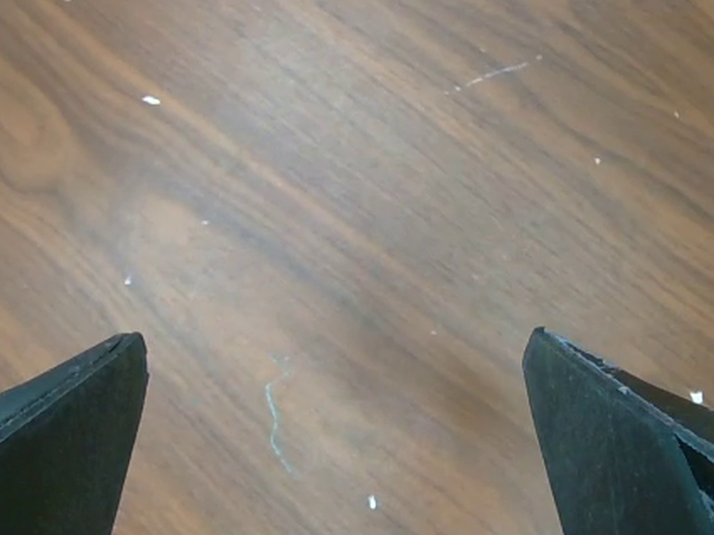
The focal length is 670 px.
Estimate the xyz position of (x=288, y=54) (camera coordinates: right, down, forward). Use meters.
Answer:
(-0.032, -0.100, 0.309)

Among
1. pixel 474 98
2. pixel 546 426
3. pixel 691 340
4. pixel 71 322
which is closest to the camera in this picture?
pixel 546 426

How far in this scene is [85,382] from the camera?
113 millimetres

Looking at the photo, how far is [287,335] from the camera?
0.30 m

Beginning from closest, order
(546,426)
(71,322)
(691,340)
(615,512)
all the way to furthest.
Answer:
(615,512) < (546,426) < (691,340) < (71,322)

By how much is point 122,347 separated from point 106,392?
12 millimetres

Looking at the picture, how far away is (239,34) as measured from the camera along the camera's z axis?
31.4 cm

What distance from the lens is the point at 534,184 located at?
0.942ft

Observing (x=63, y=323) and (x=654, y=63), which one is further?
(x=63, y=323)

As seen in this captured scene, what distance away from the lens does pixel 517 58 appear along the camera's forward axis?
0.29m

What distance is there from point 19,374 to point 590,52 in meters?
0.30

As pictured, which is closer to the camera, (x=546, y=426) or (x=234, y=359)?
(x=546, y=426)

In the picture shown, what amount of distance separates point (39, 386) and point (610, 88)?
0.26 meters

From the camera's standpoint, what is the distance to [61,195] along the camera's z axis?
1.052ft

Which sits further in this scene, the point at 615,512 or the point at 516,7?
the point at 516,7

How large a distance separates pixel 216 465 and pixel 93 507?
188 millimetres

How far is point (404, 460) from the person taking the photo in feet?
0.94

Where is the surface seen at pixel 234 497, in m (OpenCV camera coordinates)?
(-0.055, 0.103, 0.295)

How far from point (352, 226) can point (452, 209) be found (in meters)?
0.04

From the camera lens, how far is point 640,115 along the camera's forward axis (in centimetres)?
28.3

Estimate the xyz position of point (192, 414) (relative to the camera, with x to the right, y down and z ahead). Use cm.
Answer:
(-7.5, 6.7, 30.1)

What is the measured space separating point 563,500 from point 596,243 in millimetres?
176

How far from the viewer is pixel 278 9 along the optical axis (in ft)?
1.02
